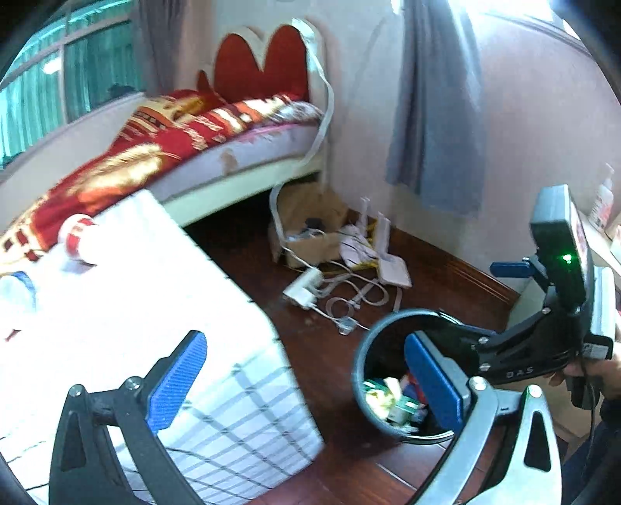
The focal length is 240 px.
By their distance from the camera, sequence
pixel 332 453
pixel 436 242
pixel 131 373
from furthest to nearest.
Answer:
pixel 436 242 > pixel 332 453 > pixel 131 373

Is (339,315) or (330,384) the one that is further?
(339,315)

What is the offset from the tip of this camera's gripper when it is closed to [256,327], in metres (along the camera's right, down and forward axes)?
(-0.034, 0.011, 0.036)

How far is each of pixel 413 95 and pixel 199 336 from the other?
0.685 m

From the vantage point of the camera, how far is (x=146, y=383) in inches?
2.55

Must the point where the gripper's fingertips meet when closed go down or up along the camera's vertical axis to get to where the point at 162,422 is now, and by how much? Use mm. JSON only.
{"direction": "down", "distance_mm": 23}

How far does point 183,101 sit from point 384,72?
1.150m

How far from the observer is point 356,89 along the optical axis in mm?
697

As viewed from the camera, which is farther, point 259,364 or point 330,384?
point 330,384

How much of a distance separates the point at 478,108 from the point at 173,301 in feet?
2.205

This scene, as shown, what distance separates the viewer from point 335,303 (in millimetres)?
732

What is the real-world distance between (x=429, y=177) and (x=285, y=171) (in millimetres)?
531

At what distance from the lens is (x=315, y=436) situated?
0.289 meters

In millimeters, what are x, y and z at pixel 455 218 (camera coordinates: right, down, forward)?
(525, -161, 688)

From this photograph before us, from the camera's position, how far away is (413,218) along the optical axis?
0.829m

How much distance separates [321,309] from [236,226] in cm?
66.9

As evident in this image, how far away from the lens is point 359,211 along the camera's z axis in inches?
39.90

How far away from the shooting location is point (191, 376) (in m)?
0.090

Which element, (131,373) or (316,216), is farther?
(316,216)

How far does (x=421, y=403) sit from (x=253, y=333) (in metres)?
0.439

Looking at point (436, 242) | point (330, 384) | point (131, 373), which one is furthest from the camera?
point (436, 242)

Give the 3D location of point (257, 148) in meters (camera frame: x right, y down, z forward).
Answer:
(-0.154, -0.387, 0.712)

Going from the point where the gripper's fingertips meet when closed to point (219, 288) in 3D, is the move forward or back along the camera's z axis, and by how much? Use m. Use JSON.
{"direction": "forward", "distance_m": 0.058}

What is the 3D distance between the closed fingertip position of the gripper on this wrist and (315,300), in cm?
62.1

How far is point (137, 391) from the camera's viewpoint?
0.198 feet

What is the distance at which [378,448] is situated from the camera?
1.292ft

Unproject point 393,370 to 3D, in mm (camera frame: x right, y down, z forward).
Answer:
(213, 249, 496)
